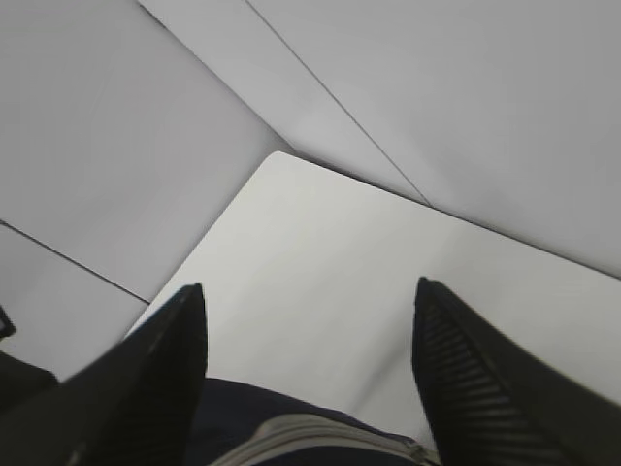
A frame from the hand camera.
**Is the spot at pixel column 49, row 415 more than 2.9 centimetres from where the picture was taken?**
Yep

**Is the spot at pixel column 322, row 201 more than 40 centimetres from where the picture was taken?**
Yep

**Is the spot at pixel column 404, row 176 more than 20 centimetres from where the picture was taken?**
Yep

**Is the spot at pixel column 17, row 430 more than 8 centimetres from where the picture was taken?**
Nope

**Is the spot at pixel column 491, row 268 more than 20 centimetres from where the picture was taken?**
Yep

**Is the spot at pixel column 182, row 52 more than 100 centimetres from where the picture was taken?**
Nope

